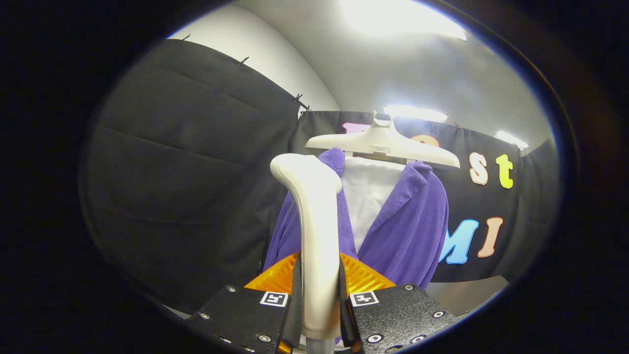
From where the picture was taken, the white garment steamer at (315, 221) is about 122 mm away.
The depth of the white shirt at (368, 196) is 312 mm.
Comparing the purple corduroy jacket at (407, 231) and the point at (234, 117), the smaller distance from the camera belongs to the purple corduroy jacket at (407, 231).
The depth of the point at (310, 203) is 129 mm.
